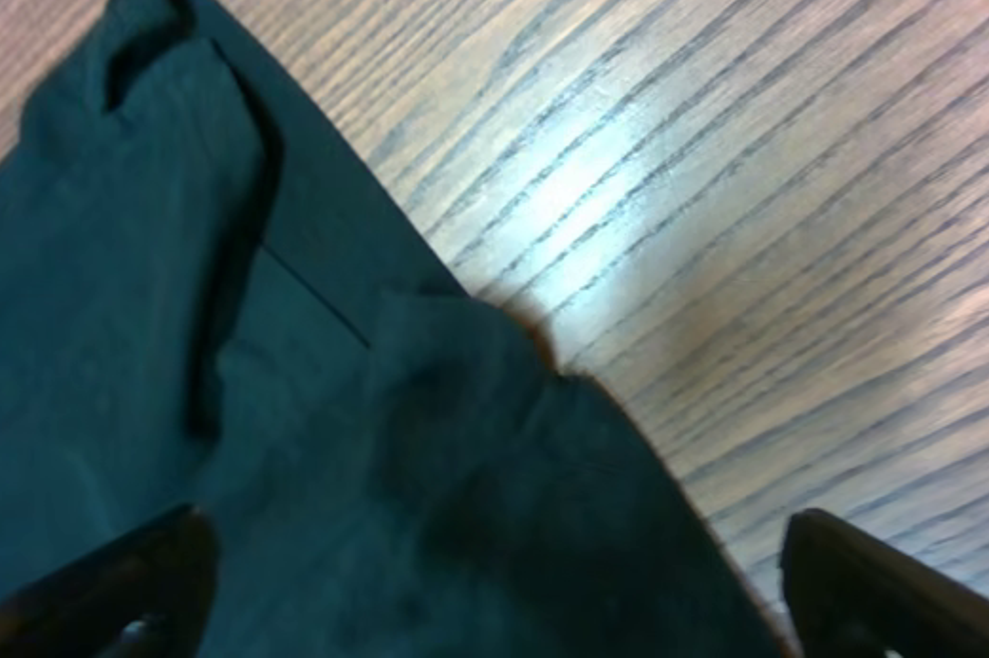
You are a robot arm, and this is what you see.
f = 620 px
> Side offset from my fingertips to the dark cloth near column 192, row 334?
left by 9.4 cm
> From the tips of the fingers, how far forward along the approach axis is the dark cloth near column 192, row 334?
approximately 9.7 cm
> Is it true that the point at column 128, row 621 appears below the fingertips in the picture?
yes
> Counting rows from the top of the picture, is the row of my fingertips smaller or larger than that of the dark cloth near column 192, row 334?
larger
